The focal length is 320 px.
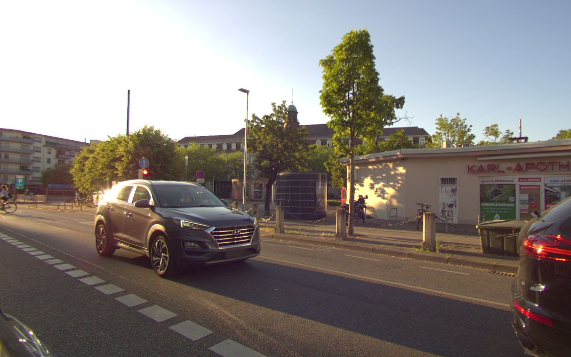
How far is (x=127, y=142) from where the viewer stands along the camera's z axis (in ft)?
92.9

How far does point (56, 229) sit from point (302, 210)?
36.6ft

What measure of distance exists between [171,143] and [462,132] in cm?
2751

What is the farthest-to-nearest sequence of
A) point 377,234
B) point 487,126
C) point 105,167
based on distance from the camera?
point 487,126 > point 105,167 > point 377,234

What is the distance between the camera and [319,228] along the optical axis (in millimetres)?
14402

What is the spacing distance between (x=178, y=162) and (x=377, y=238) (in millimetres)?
23876

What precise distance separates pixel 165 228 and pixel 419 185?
51.7 feet

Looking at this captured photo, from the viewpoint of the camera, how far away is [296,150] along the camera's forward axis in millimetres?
22346

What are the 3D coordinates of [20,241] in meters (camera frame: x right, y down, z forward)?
(-7.57, 1.76, 9.34)

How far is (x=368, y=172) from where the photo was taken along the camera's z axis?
20954 millimetres

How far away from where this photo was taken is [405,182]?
1825 cm

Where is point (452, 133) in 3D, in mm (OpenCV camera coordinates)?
(16233, -4253, 31189)

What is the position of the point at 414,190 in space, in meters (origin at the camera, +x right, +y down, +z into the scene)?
(7.28, 0.67, 18.05)

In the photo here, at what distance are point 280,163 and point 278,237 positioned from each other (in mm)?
13740

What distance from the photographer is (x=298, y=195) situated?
59.4ft

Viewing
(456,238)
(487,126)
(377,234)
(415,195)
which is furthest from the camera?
(487,126)

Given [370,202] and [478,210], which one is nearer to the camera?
[478,210]

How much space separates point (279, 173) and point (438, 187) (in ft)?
33.8

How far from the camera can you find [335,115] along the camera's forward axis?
11093 mm

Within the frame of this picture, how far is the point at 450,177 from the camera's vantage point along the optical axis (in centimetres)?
1733

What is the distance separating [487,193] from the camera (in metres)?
16.5

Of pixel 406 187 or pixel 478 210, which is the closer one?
pixel 478 210
